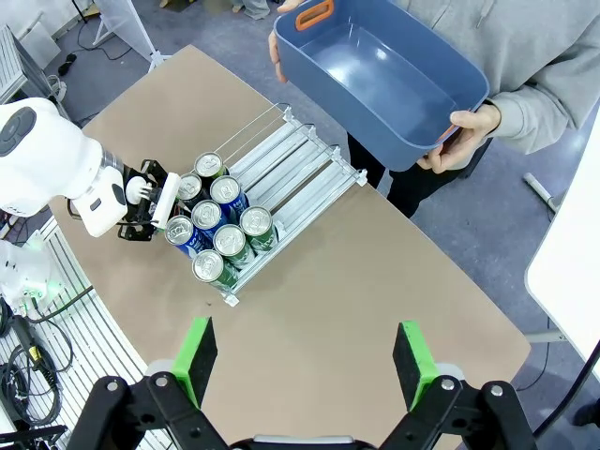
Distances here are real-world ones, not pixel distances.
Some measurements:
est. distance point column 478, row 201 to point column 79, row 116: 8 feet
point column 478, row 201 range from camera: 5 feet
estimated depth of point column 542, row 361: 4 feet
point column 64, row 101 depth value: 6 feet
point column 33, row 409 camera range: 2 feet
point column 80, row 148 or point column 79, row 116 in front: Point column 80, row 148
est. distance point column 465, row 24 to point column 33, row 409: 4 feet
